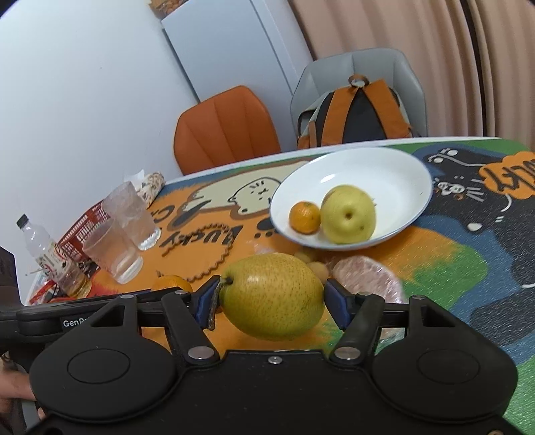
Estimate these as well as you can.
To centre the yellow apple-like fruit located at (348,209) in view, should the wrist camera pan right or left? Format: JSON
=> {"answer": "right"}
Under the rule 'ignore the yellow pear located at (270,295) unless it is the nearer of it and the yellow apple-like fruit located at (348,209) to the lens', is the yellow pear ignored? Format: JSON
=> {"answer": "no"}
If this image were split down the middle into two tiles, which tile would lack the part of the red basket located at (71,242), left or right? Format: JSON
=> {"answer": "right"}
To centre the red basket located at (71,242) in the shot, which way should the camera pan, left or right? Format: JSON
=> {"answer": "left"}
